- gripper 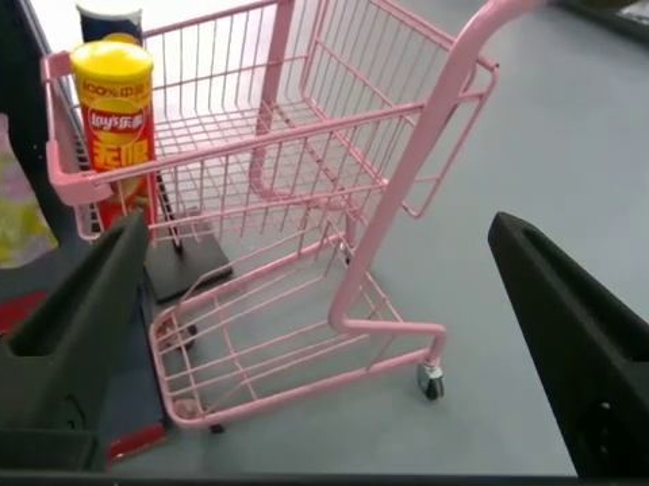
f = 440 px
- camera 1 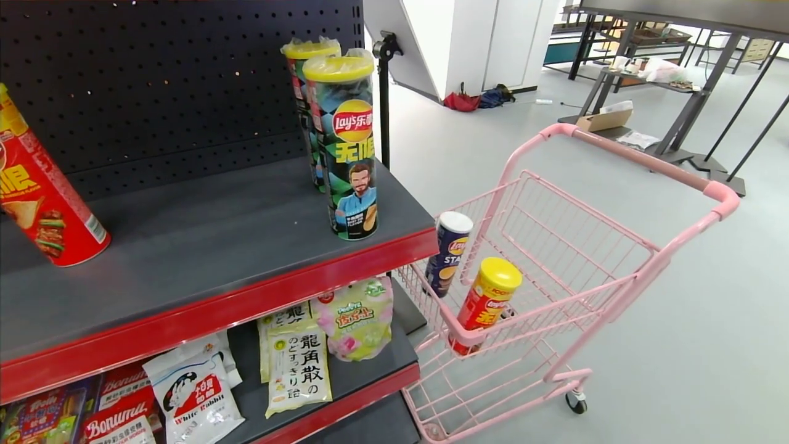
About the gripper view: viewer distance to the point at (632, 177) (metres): 1.73
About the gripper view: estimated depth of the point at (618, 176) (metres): 1.73
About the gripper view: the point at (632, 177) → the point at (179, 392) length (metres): 1.72
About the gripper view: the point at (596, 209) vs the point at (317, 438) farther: point at (596, 209)
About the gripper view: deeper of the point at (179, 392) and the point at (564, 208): point at (564, 208)
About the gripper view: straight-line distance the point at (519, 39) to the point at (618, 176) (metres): 1.10
